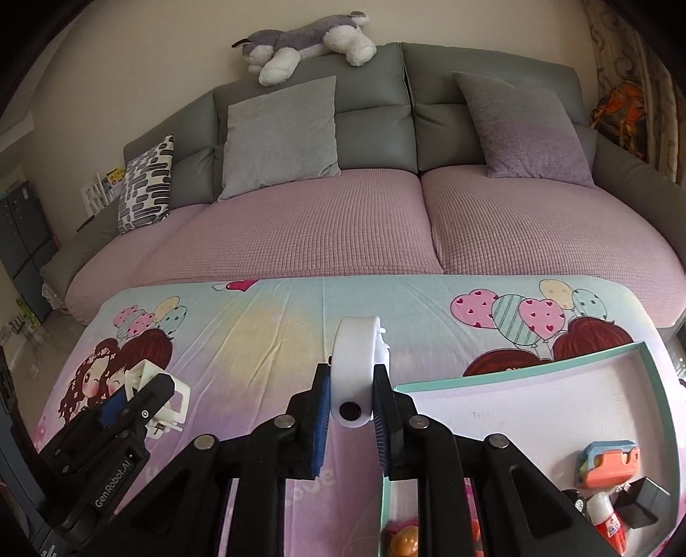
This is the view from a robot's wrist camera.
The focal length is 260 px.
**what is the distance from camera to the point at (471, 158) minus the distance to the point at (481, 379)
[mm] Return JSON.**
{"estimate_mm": 472}

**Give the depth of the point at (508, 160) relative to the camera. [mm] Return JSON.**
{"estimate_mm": 527}

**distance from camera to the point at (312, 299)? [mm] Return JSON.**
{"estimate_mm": 332}

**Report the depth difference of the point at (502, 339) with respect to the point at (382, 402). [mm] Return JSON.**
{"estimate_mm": 147}

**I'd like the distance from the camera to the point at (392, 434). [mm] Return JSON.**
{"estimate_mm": 71}

